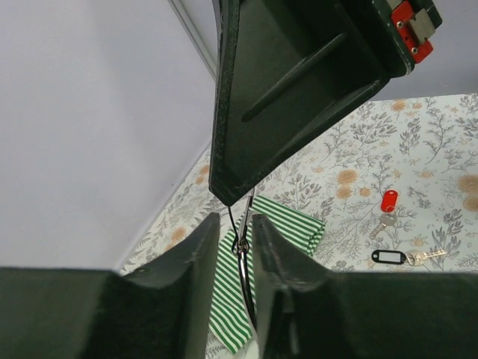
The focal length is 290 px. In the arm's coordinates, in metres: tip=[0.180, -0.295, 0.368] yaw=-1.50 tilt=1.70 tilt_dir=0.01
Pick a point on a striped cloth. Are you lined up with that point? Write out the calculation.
Striped cloth: pixel (287, 221)
Where the gripper would land if lowered straight down: below the image
Error right in the image ≈ -0.050 m
Error up in the image ≈ 0.273 m
Image right, in the arm's axes = (cos(yaw), sin(yaw)) = (cos(-1.50), sin(-1.50)) = (0.071, -0.997)
Image up, in the arm's axes = (-sin(yaw), cos(yaw)) = (0.997, 0.071)
Move = error right × image right + error up × image up = -0.050 × (0.071, -0.997) + 0.273 × (0.997, 0.071) = (0.269, 0.069) m
Target = tip + move = (0.180, -0.295) + (0.269, 0.069) = (0.449, -0.226) m
Length of the move = √(0.269² + 0.069²) = 0.278 m
Lined up (within 0.02 m)? 0.278 ≥ 0.02, so no
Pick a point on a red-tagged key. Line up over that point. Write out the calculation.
Red-tagged key: pixel (388, 202)
Where the gripper would land if lowered straight down: below the image
Error right in the image ≈ 0.133 m
Error up in the image ≈ 0.255 m
Image right, in the arm's axes = (cos(yaw), sin(yaw)) = (cos(-1.50), sin(-1.50)) = (0.071, -0.997)
Image up, in the arm's axes = (-sin(yaw), cos(yaw)) = (0.997, 0.071)
Move = error right × image right + error up × image up = 0.133 × (0.071, -0.997) + 0.255 × (0.997, 0.071) = (0.264, -0.114) m
Target = tip + move = (0.180, -0.295) + (0.264, -0.114) = (0.444, -0.409) m
Length of the move = √(0.264² + (-0.114)²) = 0.288 m
Lined up to begin with (within 0.02 m)? 0.288 ≥ 0.02, so no
